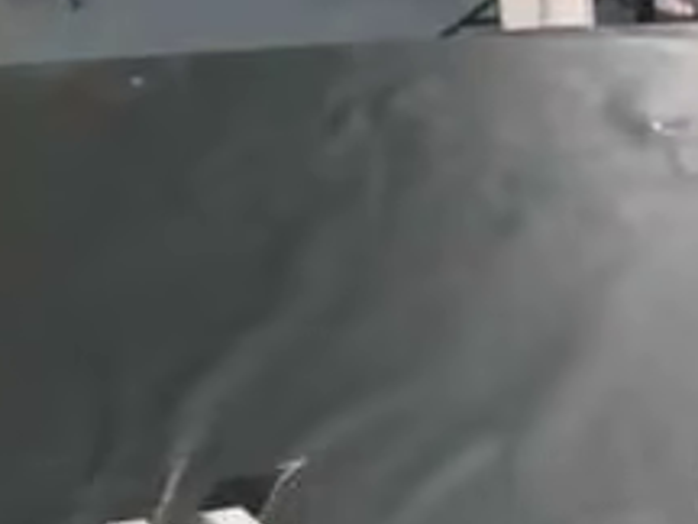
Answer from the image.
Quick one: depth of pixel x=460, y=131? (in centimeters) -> About 49.0cm
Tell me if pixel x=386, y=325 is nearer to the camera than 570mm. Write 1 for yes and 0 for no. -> 1
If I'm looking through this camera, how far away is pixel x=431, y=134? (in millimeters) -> About 492mm
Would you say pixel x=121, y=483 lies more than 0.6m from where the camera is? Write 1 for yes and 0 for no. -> 0
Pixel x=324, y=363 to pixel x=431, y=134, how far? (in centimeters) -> About 16.2cm
